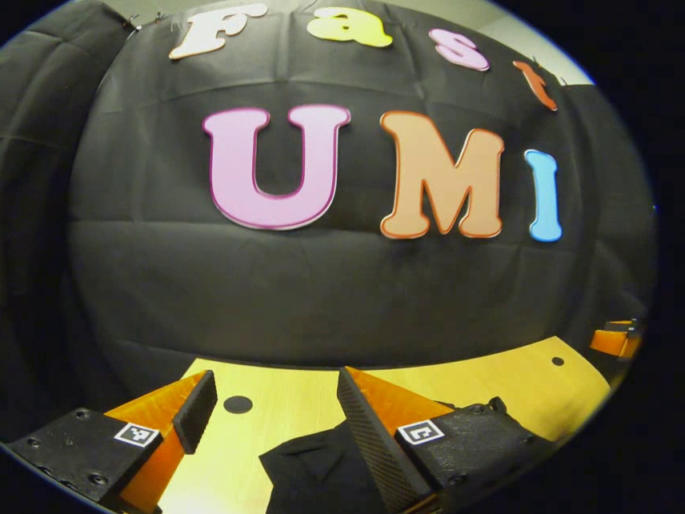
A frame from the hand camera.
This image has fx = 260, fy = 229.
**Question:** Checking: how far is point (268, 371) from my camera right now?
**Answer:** 45.2 cm

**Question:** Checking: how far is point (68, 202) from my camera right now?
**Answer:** 34.2 cm

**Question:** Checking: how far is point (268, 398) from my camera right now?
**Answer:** 37.3 cm

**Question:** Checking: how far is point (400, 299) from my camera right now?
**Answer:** 52.0 cm

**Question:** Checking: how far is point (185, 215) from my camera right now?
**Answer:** 43.8 cm

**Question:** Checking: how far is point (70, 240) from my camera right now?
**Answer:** 35.9 cm

